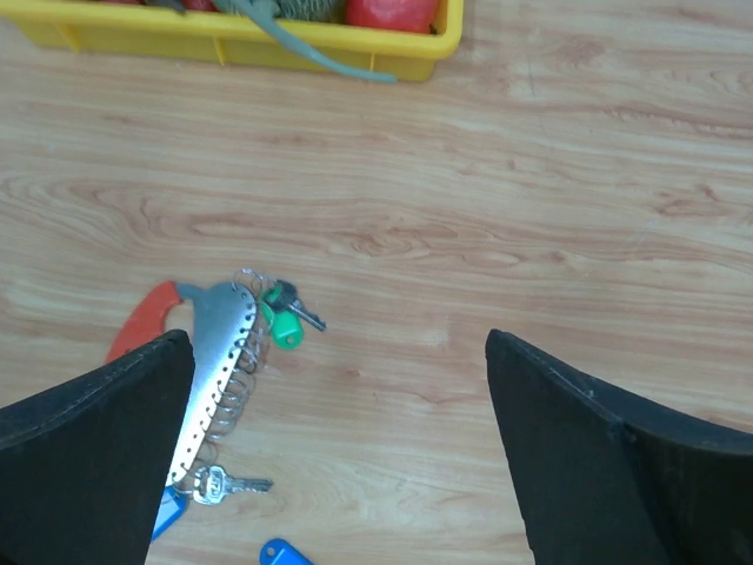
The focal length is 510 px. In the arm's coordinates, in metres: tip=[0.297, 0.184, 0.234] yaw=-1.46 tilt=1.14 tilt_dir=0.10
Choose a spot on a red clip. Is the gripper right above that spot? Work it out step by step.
Red clip: at (144, 323)
Spot straight below the gripper: (330, 385)
Gap right in the picture ≈ -0.137 m
Gap up in the picture ≈ 0.044 m
Picture right, in the arm's axes = (cos(yaw), sin(yaw)) = (cos(-1.46), sin(-1.46)) = (0.111, -0.994)
Picture up, in the arm's axes = (-sin(yaw), cos(yaw)) = (0.994, 0.111)
Move = gap right · picture right + gap up · picture up = -0.137 · (0.111, -0.994) + 0.044 · (0.994, 0.111) = (0.029, 0.141) m
Target = tip + move = (0.297, 0.184) + (0.029, 0.141) = (0.326, 0.325) m
Length of the move = √(0.029² + 0.141²) = 0.144 m
Lined up (within 0.02 m)? 0.144 ≥ 0.02, so no
